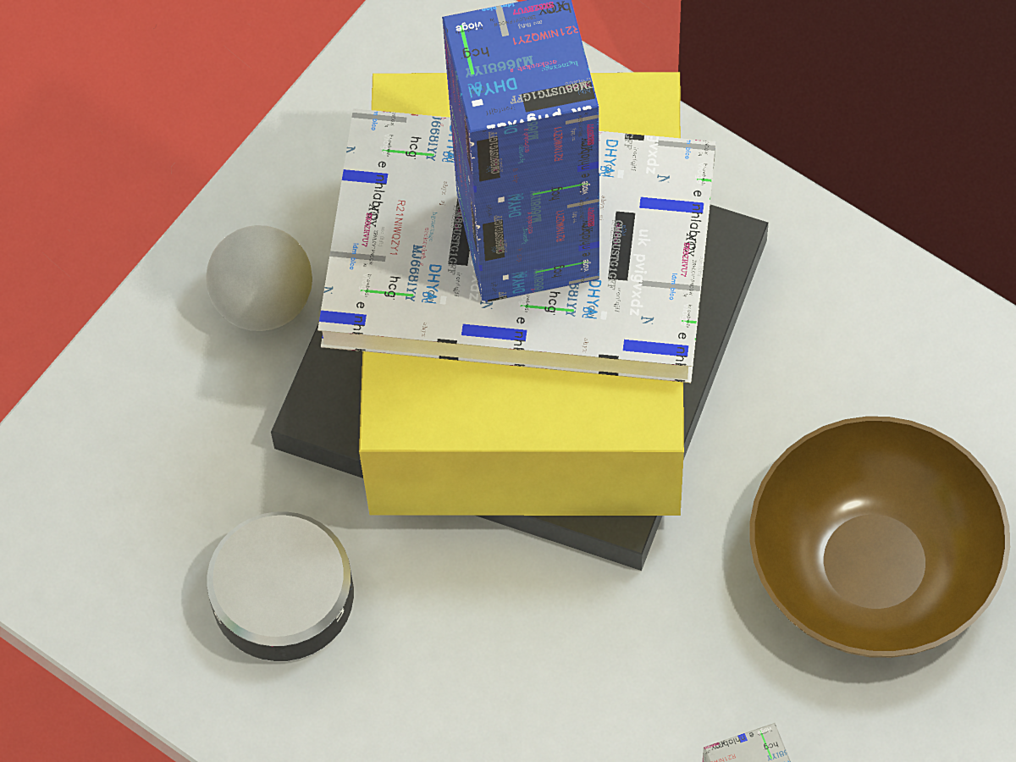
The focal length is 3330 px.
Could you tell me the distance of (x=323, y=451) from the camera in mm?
2005

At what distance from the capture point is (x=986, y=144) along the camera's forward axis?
2645mm

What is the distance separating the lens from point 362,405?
1908 mm

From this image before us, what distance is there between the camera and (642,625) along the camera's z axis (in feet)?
6.48

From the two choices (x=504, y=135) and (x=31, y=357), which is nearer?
(x=504, y=135)

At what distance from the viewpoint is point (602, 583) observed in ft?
6.52

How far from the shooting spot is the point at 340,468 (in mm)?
2019

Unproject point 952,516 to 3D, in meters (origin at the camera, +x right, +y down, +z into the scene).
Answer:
(0.265, 0.081, 1.985)

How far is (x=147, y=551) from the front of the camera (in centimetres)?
200.4

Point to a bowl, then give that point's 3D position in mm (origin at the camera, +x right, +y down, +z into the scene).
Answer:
(880,536), at (223, 93, 1991)

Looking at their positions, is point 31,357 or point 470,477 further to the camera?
point 31,357

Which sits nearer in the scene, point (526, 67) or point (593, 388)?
point (526, 67)

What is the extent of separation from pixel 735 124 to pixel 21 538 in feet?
3.48

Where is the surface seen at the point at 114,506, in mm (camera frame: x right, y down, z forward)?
(-238, 76, 2017)

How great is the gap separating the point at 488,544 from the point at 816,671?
0.690 feet

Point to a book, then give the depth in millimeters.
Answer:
(432, 281), 1915 millimeters

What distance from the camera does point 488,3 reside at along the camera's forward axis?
2.16 m

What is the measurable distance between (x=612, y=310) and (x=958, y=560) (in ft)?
0.87

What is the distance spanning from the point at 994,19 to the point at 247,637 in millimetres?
861
